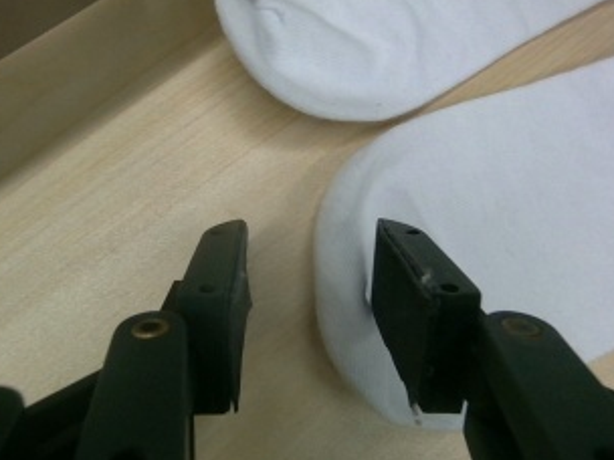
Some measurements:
[request] I need to know if the point at (49, 192) is closer than 27 cm to the camera. True or false?
[reply] True
[request] Is the point at (13, 350) nearer than 4.9 cm to the camera or not? True or false?
[reply] False
[request] How far away from the viewer does the point at (269, 85) sit in centimeters? Just the number.
[reply] 13.1
[request] The point at (390, 162) is how far from the camera in centimeters? Just the number.
[reply] 12.7
[request] From the point at (148, 206), how far is the point at (11, 402) in centimeters? Just the number.
[reply] 7.1
[request] What's the spatial distance between the point at (73, 343) and the point at (390, 162) in centimeters? Just the number.
[reply] 9.9
[request] Which one is deeper in the image, the point at (11, 402) or the point at (73, 343)?
[reply] point at (73, 343)
[request] From the camera, how far is the point at (148, 206) in centimeters? Just the number.
[reply] 11.8
